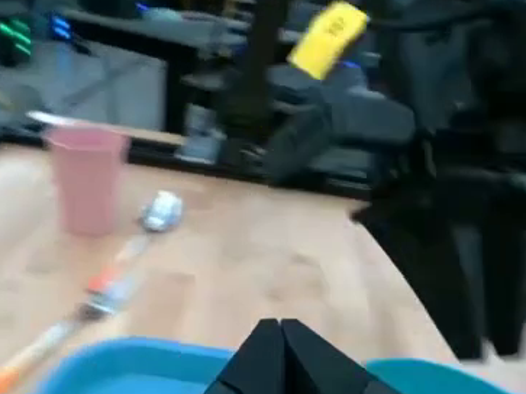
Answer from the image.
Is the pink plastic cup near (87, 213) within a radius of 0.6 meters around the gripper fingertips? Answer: Yes.
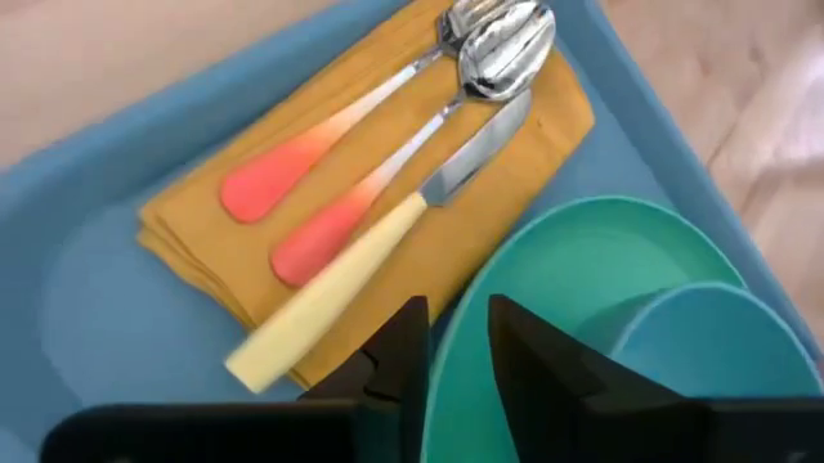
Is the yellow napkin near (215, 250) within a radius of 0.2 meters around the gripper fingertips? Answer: Yes.
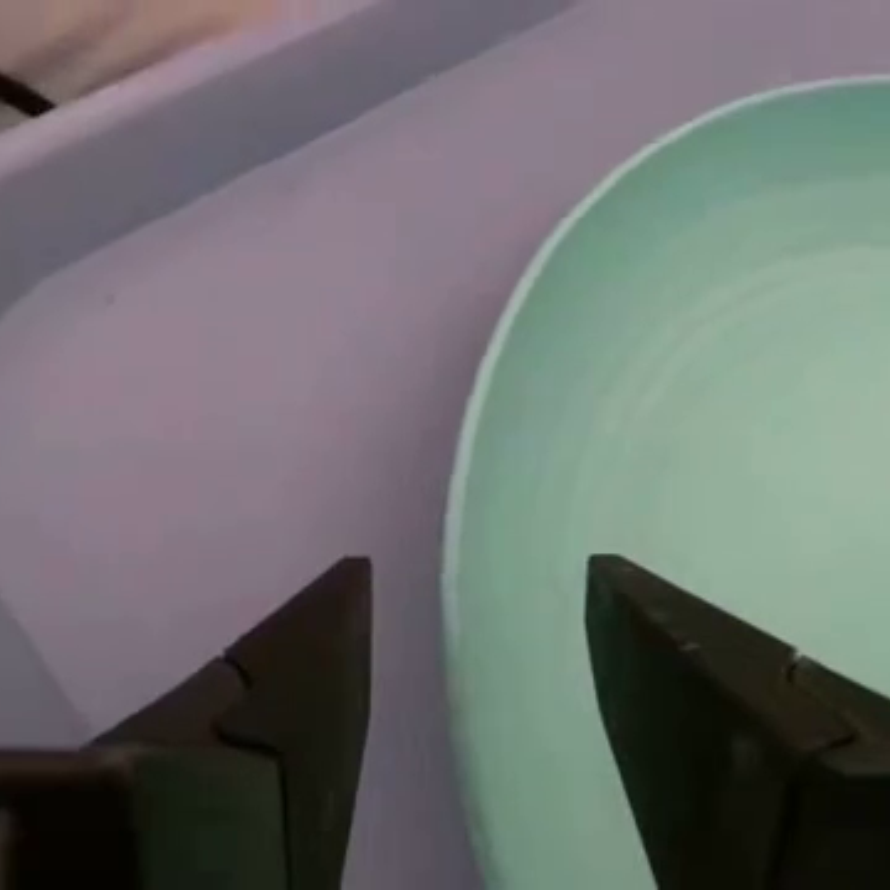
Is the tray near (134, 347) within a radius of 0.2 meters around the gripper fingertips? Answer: Yes.
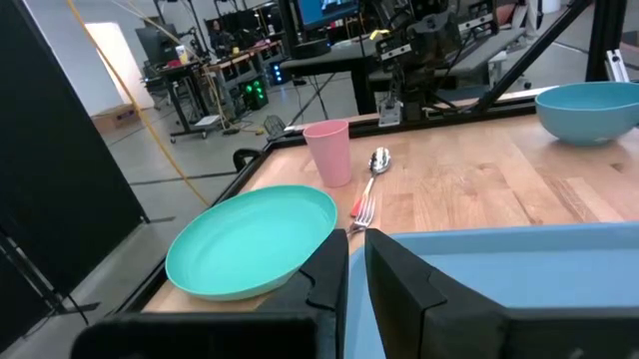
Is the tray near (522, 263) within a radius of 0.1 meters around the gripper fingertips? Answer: No.
